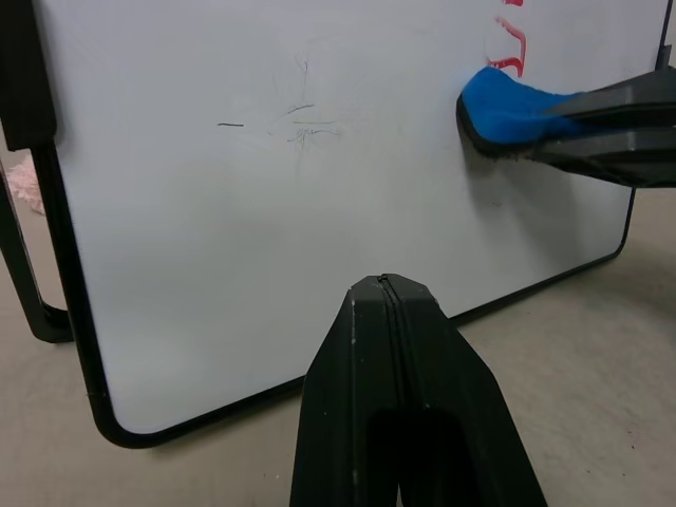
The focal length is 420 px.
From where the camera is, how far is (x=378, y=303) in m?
0.077

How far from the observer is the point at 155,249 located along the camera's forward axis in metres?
0.111

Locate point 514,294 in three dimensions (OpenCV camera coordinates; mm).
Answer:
(86, 19, 202)

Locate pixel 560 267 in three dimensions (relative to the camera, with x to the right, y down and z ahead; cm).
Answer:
(11.5, 0.7, 21.5)

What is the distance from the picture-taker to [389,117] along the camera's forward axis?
0.450ft

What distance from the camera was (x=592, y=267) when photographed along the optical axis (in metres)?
0.236

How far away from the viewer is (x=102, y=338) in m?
0.110

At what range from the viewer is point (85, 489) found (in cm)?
12.3

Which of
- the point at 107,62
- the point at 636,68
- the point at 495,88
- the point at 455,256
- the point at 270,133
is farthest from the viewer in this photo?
the point at 636,68

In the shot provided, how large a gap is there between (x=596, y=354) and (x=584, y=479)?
6.8 cm

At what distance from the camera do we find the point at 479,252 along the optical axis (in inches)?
6.98

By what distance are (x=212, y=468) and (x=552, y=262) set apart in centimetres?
18.0

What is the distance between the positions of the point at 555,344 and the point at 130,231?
0.581 ft

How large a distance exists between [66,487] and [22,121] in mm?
106

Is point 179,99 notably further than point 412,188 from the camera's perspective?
No

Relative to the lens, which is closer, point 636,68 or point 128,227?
point 128,227

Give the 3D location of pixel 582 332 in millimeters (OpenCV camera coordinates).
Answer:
(116, 37, 195)

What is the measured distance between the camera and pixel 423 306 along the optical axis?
7.6 cm

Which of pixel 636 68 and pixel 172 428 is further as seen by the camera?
pixel 636 68

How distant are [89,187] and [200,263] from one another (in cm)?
3.3

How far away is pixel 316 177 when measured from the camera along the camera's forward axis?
129mm

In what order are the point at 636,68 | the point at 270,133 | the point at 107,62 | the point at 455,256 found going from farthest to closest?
the point at 636,68
the point at 455,256
the point at 270,133
the point at 107,62

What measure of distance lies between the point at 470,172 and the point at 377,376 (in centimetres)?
12.1
